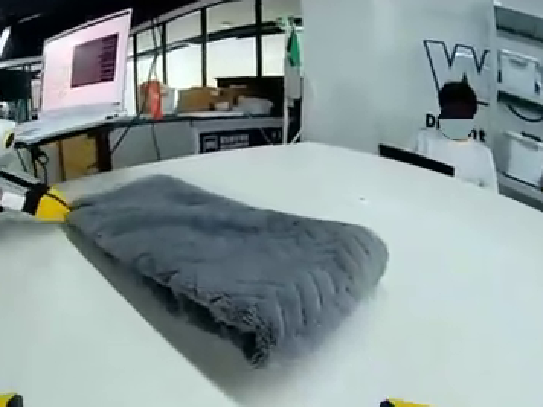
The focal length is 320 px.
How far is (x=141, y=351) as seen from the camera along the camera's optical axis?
18.6cm

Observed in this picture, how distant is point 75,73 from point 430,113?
241.9 centimetres

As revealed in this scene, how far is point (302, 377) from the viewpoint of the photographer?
0.18 meters

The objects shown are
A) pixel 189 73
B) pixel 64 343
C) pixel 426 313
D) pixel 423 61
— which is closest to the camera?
pixel 64 343

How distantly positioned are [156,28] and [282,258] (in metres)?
5.78

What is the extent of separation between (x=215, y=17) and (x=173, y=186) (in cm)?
446.1

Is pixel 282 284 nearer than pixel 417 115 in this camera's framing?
Yes

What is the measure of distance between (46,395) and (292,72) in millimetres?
2640

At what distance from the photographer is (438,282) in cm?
30.6

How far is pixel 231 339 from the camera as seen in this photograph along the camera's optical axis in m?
0.21

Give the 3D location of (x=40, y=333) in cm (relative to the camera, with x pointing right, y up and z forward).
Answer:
(-17.2, -9.5, 18.1)

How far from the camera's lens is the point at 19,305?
8.07 inches

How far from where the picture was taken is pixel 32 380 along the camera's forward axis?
13.9 centimetres

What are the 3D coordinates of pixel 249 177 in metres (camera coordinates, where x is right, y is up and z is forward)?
(-0.044, 0.052, 0.646)

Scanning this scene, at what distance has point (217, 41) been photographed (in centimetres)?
408.1

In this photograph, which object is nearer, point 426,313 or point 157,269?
point 157,269

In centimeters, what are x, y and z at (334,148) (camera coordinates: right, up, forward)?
(23.0, 19.8, 113.1)

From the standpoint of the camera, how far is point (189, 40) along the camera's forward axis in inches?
171.95

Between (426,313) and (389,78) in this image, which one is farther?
(389,78)

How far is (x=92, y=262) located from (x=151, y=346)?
148 millimetres

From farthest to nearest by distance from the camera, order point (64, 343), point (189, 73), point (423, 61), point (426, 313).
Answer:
point (189, 73), point (423, 61), point (426, 313), point (64, 343)

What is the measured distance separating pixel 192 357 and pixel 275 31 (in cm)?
400.1

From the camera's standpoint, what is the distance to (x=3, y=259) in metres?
0.27
